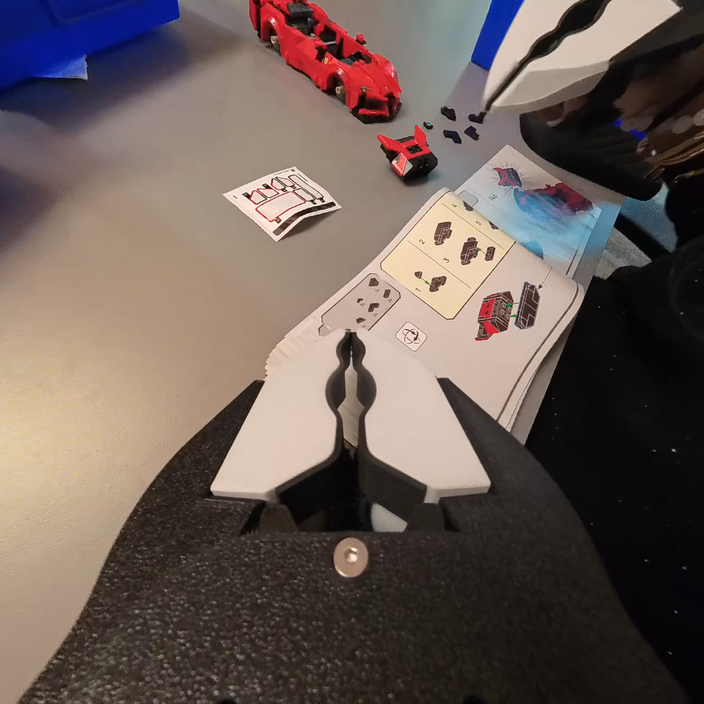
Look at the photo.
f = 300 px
Operator: Can you tell if the instruction booklet at pixel [438, 289] is more than 120 millimetres away from the camera?
Robot: yes
Operator: Give me the depth of pixel [48, 585]. [millimeters] Tell me briefly.
Robot: It's 104 millimetres away.
Operator: i need the depth for the grey table at pixel [114, 304]
[millimeters] Tell me briefly.
Robot: Looks like 153 millimetres.
Operator: Quick one: depth of pixel [556, 443]? [millimeters] Tell me briefly.
Robot: 181 millimetres, roughly.
Operator: Give the depth of pixel [648, 226] relative to the camera. [millimeters] Tell me briefly.
Robot: Close to 394 millimetres.
